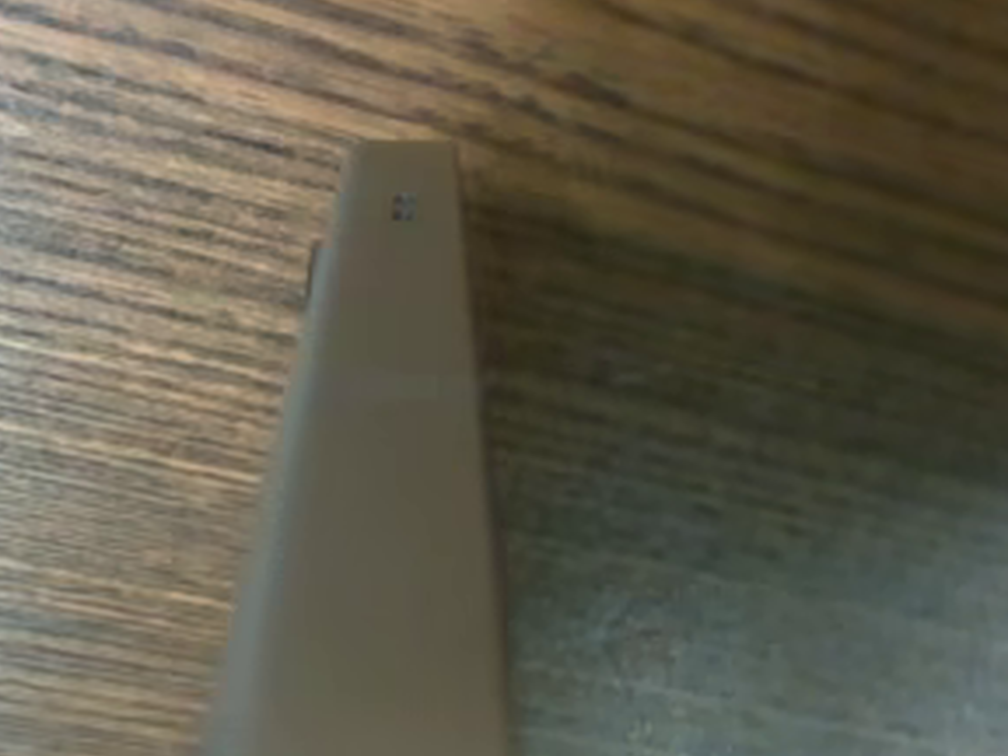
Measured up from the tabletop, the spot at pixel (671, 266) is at 0 millimeters.
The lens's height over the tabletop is 94 millimeters.
